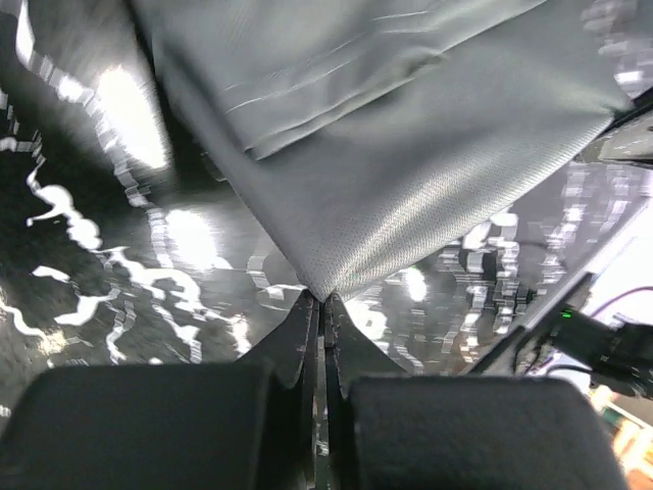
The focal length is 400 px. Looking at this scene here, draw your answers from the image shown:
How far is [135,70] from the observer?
14.5 cm

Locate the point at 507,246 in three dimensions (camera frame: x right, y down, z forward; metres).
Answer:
(0.179, -0.002, 0.396)

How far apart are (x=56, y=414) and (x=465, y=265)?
1.166 ft

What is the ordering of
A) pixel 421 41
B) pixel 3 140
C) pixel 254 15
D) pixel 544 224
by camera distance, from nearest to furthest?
pixel 3 140 → pixel 254 15 → pixel 421 41 → pixel 544 224

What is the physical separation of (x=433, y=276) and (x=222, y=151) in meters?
0.230

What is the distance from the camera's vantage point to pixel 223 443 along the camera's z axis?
1.20 inches

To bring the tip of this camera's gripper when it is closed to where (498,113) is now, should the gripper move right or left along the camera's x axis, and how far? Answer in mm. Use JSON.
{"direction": "right", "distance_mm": 77}

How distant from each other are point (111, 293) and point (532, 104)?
207mm

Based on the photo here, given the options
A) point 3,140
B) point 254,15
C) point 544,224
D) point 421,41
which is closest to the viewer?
point 3,140

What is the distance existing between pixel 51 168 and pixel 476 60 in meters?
0.184

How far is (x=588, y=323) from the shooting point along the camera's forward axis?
1.757ft

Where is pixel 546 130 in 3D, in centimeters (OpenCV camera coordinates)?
(9.9, -5.4, 17.9)

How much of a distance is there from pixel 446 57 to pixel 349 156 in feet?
0.247

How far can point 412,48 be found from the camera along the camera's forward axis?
0.174 m

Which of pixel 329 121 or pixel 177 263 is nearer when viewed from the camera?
pixel 329 121

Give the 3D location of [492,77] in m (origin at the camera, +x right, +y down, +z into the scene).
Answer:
(0.076, -0.080, 0.183)

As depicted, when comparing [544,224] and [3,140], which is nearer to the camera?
[3,140]

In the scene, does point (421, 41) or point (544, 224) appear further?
point (544, 224)

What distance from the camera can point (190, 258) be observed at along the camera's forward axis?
7.37 inches

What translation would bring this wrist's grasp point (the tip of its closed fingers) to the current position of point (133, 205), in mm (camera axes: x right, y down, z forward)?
(-78, -37, 13)

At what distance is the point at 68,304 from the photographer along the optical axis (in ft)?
0.528

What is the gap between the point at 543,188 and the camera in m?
0.396

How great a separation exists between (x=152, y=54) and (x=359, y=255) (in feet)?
0.351

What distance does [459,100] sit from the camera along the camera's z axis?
17.3 centimetres

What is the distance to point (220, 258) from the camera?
197 mm

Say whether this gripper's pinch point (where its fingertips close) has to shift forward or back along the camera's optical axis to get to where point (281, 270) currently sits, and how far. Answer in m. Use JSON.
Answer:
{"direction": "forward", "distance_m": 0.075}

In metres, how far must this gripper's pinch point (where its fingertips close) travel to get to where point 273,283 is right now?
0.081
